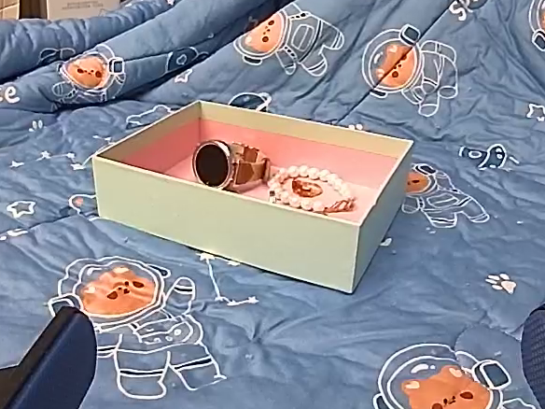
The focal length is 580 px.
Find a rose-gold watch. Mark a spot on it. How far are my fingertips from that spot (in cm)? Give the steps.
Where the fingertips would meet: pixel (310, 306), depth ≈ 12.9 cm
Rose-gold watch: pixel (221, 163), depth ≈ 44.7 cm
Forward = object depth - fingertip depth = 44.7 - 12.9 = 31.8 cm
Right of the fingertips ≈ -6.7 cm
Down from the fingertips ≈ -2.5 cm
Straight-line distance = √(forward² + right² + down²) = √(31.8² + (-6.7)² + (-2.5)²) = 32.6 cm
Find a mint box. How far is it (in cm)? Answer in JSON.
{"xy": [148, 189], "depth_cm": 37.5}
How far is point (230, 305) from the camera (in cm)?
32.4
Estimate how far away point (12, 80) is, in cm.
53.7
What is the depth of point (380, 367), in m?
0.29
